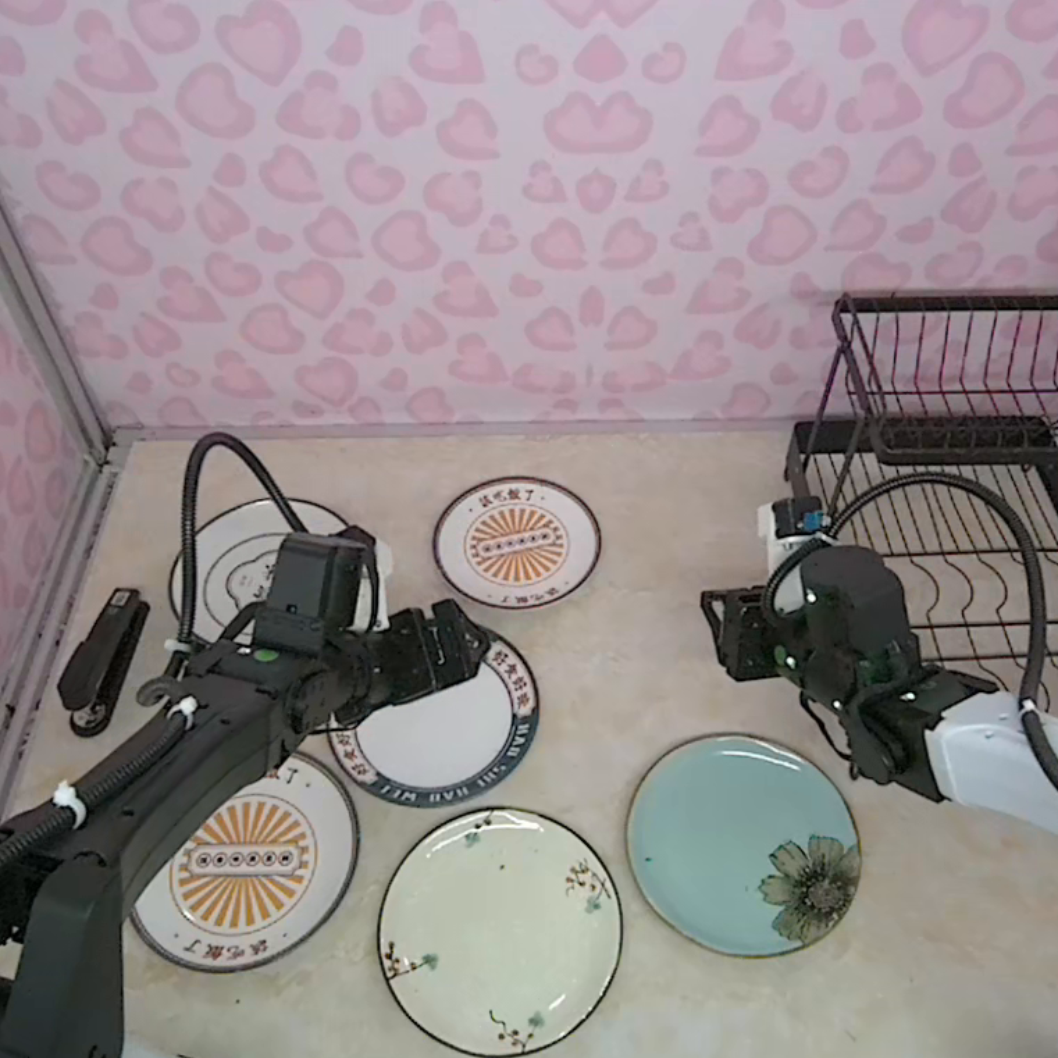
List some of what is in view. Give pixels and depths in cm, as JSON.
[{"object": "black stapler", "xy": [123, 620], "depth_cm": 103.8}, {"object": "cream floral branch plate", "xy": [501, 930], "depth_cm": 85.6}]
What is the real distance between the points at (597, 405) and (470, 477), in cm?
18.3
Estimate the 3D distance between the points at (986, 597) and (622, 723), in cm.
39.6
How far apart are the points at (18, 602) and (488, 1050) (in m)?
0.694
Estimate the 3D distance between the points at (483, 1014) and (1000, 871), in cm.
45.7
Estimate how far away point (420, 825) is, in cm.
91.8
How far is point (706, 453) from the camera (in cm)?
120.2
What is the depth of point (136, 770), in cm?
53.3
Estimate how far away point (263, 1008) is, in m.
0.833
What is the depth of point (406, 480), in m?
1.210
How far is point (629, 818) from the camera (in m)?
0.905
